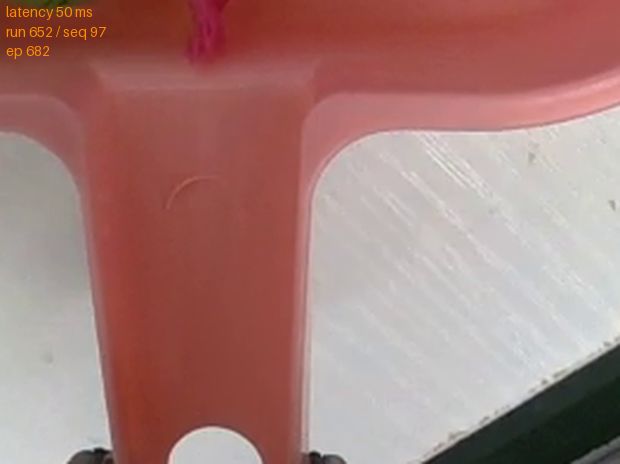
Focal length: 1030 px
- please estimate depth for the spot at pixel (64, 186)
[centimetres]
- 16.6 cm
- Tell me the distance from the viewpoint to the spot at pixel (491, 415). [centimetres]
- 18.6 cm
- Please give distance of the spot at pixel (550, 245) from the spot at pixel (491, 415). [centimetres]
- 3.6 cm
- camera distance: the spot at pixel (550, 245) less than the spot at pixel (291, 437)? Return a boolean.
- false
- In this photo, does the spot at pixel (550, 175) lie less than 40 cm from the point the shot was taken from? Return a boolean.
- true
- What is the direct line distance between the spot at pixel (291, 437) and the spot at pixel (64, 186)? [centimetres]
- 6.2 cm
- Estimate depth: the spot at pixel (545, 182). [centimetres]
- 16.2 cm
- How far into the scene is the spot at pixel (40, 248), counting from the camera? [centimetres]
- 17.2 cm
